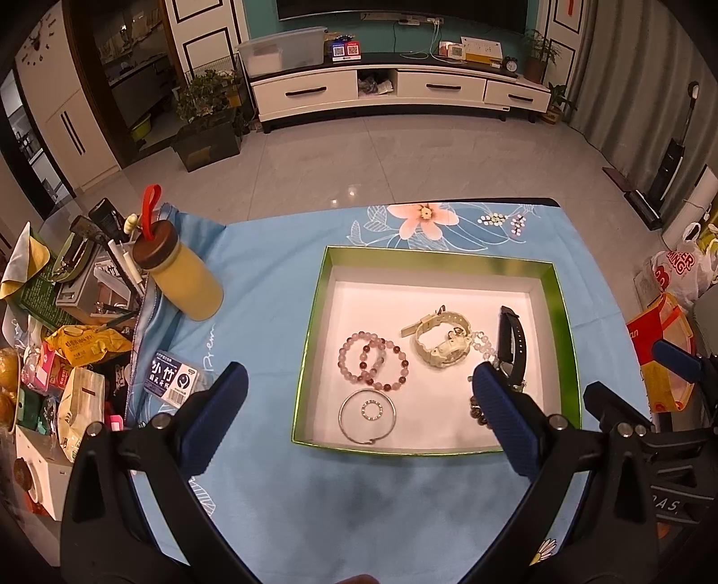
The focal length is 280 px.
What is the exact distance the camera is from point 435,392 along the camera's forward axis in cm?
27.9

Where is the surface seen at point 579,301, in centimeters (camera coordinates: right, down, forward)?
(33.9, 2.5, 32.4)

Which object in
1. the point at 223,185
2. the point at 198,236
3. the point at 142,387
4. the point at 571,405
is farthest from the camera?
the point at 223,185

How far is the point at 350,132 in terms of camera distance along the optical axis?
4.676 feet

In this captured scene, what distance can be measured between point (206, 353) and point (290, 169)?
45.80 inches

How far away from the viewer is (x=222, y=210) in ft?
3.695

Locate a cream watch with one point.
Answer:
[442,341]

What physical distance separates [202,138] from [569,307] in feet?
5.703

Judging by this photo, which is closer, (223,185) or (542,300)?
(542,300)

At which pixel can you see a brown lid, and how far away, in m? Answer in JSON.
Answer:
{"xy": [155, 245], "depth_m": 0.233}

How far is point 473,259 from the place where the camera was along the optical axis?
289mm

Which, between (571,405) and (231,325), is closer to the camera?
(571,405)

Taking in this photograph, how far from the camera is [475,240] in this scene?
0.391m

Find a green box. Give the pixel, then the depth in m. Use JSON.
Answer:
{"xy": [317, 296], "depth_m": 0.270}

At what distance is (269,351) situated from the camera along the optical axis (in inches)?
12.36

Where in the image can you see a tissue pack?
[82,397]

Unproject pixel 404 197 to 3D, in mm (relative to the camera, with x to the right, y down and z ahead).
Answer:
(194, -367, 1114)

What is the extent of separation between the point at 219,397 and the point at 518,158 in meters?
1.752

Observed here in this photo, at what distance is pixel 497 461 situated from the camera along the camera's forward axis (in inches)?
9.06

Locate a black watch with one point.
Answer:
(512, 339)

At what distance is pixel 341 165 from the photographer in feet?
4.100

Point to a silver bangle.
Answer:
[367,410]

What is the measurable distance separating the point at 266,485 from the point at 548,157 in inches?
79.86
